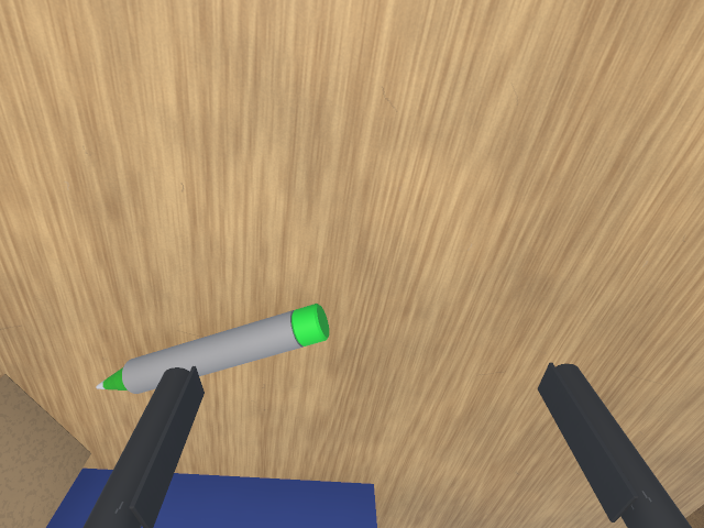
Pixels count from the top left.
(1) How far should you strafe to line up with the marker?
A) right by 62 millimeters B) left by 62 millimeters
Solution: B)
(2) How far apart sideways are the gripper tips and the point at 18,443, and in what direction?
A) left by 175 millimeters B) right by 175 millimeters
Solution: A)
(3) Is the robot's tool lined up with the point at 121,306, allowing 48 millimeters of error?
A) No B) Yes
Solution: A)
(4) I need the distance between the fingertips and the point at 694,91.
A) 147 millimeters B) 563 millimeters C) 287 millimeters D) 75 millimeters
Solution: A)
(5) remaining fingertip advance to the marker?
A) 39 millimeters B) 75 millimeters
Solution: A)
